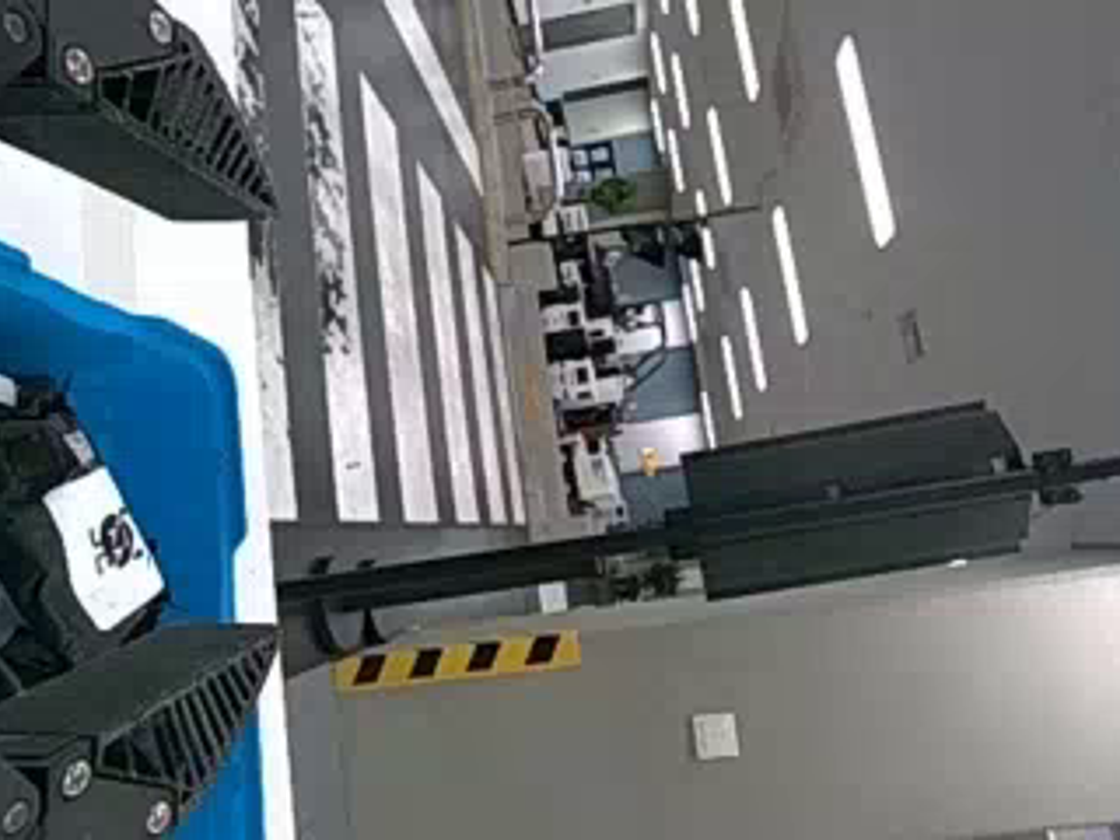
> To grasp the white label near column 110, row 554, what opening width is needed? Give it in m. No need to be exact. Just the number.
0.04
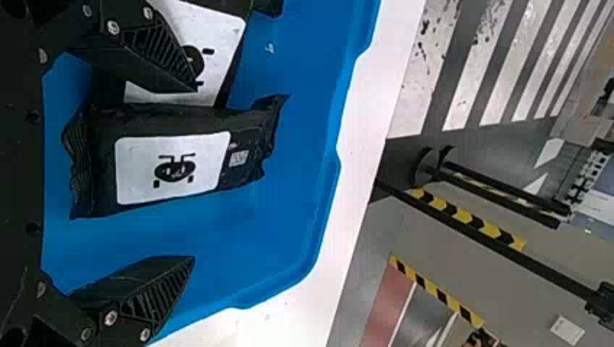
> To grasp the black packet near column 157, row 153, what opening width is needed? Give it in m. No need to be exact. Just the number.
0.06
